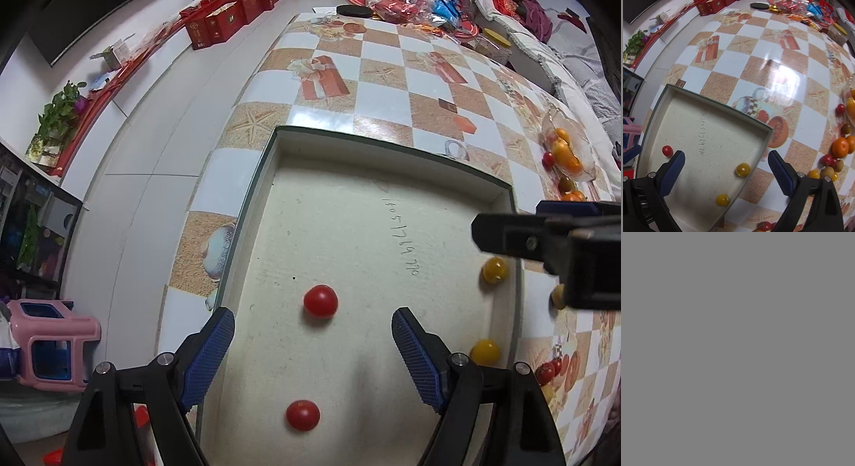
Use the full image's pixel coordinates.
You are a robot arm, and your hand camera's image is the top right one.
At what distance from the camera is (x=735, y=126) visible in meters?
0.178

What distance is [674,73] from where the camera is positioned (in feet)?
0.724

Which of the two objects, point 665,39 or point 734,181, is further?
point 665,39

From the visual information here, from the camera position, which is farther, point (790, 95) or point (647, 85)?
point (647, 85)

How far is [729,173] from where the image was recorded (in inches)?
6.39

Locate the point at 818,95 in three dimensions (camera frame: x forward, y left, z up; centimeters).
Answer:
(17.6, -16.0, 4.3)

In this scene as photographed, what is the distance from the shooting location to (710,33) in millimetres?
240

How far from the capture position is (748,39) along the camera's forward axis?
22.5 cm

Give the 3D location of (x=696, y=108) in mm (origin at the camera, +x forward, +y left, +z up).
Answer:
(192, 77, 14)

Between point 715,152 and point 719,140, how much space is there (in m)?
0.022

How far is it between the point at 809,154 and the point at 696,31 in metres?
1.654

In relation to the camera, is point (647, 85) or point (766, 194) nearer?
point (766, 194)

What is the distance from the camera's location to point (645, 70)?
89.3 cm

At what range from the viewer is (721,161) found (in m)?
0.168

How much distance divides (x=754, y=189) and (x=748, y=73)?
0.212 meters

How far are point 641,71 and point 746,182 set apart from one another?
151.8cm

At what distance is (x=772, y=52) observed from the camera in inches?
8.21

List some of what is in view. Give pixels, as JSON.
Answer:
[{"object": "shallow cream tray", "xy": [714, 105]}]
